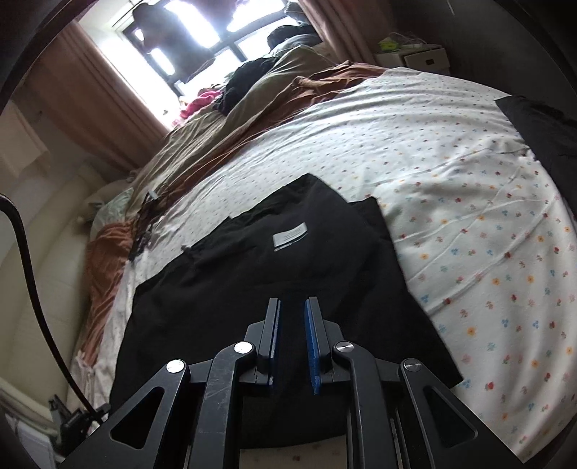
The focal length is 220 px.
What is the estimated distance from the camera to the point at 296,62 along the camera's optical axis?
79.8 cm

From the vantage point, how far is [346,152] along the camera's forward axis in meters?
0.361

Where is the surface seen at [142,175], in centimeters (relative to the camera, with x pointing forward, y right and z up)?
(103.6, -86.9, 42.5)

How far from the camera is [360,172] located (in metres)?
0.305

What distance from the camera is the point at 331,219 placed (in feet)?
0.802

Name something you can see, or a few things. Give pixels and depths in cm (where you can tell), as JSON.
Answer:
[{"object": "flowered bed sheet", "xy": [469, 217], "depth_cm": 17.2}, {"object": "black garment", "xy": [289, 253]}]

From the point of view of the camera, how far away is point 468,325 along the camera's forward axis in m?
0.125

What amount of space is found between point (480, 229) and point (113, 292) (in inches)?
39.43

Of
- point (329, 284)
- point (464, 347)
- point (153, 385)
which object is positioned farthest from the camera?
point (329, 284)

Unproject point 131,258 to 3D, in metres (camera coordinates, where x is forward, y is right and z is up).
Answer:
(0.664, -0.589, -0.037)

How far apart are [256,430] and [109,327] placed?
626 millimetres

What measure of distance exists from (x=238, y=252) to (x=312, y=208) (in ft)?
0.373

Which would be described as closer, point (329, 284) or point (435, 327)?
point (435, 327)

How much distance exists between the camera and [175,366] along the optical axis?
0.064m

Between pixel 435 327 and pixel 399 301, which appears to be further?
pixel 399 301

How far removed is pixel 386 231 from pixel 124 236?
1.050 meters

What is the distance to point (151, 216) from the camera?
2.578ft

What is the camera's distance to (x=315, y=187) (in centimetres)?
29.6
